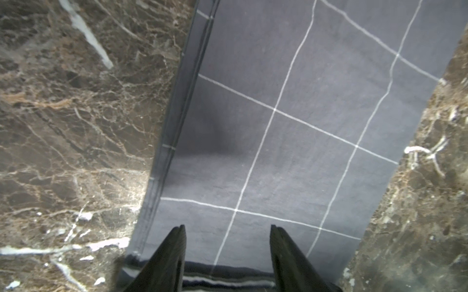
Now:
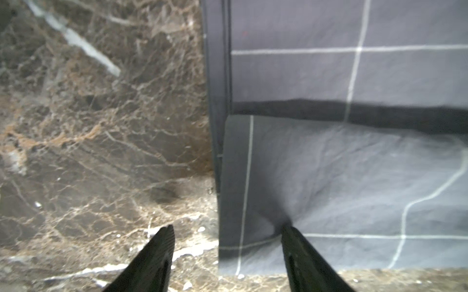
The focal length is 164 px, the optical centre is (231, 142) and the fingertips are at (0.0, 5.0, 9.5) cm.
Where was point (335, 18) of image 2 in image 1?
[266, 85]
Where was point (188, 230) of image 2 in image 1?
[123, 221]
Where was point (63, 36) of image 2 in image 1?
[70, 17]
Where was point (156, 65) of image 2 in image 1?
[147, 75]
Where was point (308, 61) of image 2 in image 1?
[245, 103]
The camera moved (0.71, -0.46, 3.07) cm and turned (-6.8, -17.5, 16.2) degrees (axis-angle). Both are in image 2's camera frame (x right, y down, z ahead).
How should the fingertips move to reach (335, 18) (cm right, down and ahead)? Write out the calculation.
Match in image 1: (266, 85)
Lens distortion: small, but non-square pixels can throw off triangulation
Estimated depth ~ 7.6 cm
Right of the camera ~ 4.9 cm
Down from the camera ~ -5.4 cm
Offset = (right, down, depth) - fingertips = (4.9, -5.4, 7.6) - (0.0, 5.0, 9.5) = (4.9, -10.4, -1.9) cm
Between the fingers? no
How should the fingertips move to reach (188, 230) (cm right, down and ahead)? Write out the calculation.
Match in image 1: (123, 221)
Lens distortion: small
Without the rotation = (123, 221) rotated by (6.8, 17.5, -16.2) degrees = (206, 207)
Disparity in y = 207 - 230 = -23 px
Pixels from centre = 207 - 142 = 65 px
Depth = (focal length * move down - pixels from centre * move ahead) / disparity = (164 * (-0.46) - 65 * 3.07) / (-23) = (-75.44 - 199.55) / (-23) = -274.99 / (-23) = 12.0 cm
Right of the camera ~ -3.1 cm
Down from the camera ~ 6.0 cm
Offset = (right, down, depth) - fingertips = (-3.1, 6.0, 12.0) - (0.0, 5.0, 9.5) = (-3.1, 1.0, 2.5) cm
Between the fingers? no
